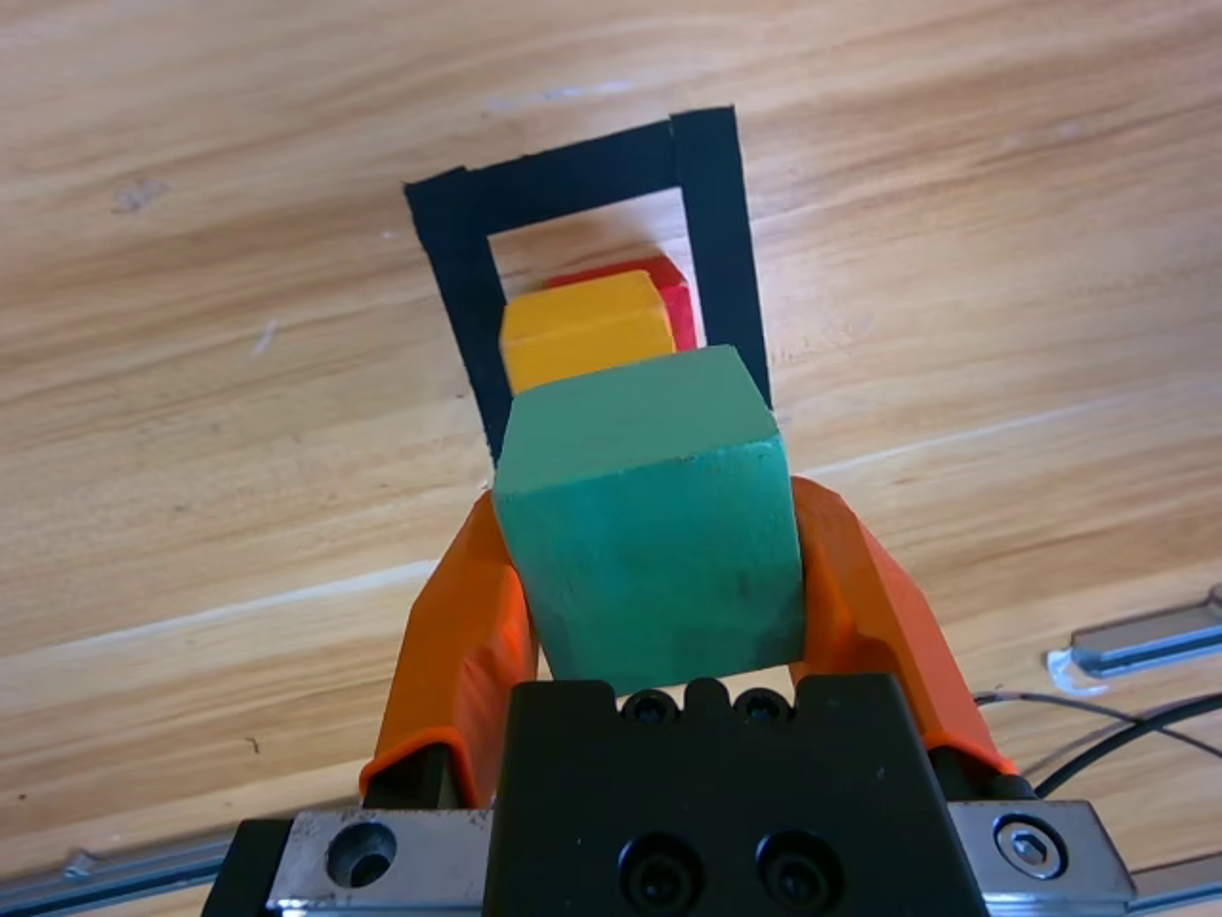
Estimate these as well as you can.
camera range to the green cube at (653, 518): 109 millimetres
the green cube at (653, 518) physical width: 41 millimetres
